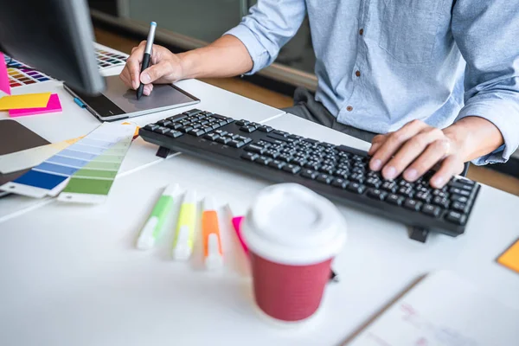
I'm checking: the graphics tablet at column 129, row 101 further than 50 cm from the camera? Yes or no?
Yes.

Which of the stylus pen at column 147, row 55 and the red paper cup at column 292, row 249 is at the front, depth-wise?
The red paper cup.

The orange highlighter marker at column 211, row 236 is how far from the camera? In centimeters, please. Roughly is fine.
75 cm.

Does the point at column 220, row 57 lie farther from the camera than the point at column 399, row 265? Yes or no?
Yes.

How far are the red paper cup at column 292, row 249 and the color palette card at column 98, row 174 from each other? In centimeters, please. Roughly is fine.
35 cm.

depth of the color palette card at column 98, row 174
In centimeters, please. Roughly is fine.
86 cm.

